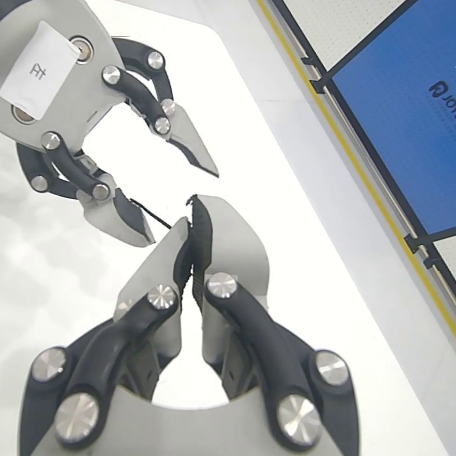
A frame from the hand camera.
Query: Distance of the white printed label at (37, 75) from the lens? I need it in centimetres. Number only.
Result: 13.3
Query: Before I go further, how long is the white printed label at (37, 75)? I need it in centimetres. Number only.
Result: 3.9
